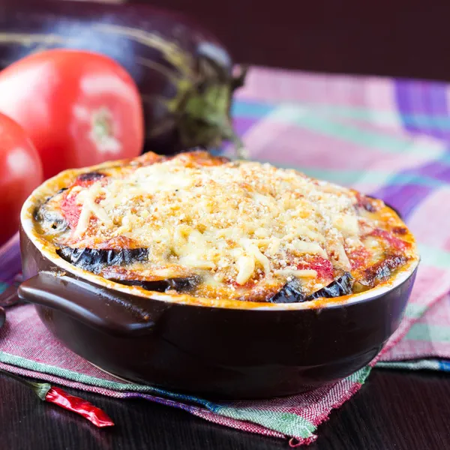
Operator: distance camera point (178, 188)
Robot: 53.6 centimetres
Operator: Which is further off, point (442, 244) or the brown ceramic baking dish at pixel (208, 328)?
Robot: Point (442, 244)
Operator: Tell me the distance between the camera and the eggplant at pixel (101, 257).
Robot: 48.6 centimetres
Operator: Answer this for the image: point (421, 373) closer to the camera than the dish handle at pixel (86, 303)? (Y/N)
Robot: N
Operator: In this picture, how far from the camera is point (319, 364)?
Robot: 48.2 centimetres
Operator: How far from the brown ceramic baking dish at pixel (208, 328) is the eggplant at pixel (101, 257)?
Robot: 6.0 centimetres
